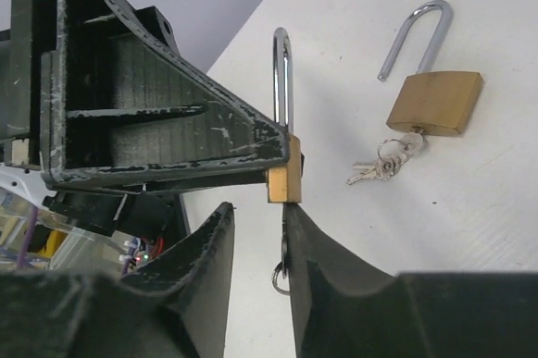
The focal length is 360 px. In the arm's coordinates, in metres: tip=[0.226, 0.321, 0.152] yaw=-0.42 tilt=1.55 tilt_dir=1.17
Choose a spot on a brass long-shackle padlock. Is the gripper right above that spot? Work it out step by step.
Brass long-shackle padlock: at (283, 180)
Spot straight below the gripper: (259, 209)
Offset right in the picture ≈ 0.021 m
Offset up in the picture ≈ 0.000 m
Picture right, in the arm's axes = (cos(yaw), sin(yaw)) = (cos(-0.42), sin(-0.42)) = (0.913, -0.408)
Picture up, in the arm's axes = (-sin(yaw), cos(yaw)) = (0.408, 0.913)
Move = offset right · picture right + offset up · picture up = 0.021 · (0.913, -0.408) + 0.000 · (0.408, 0.913) = (0.019, -0.009) m
New position = tip + move = (0.226, 0.321) + (0.019, -0.009) = (0.245, 0.312) m
Distance to move = √(0.019² + (-0.009)²) = 0.021 m
Lined up (within 0.02 m)? 0.021 ≥ 0.02, so no
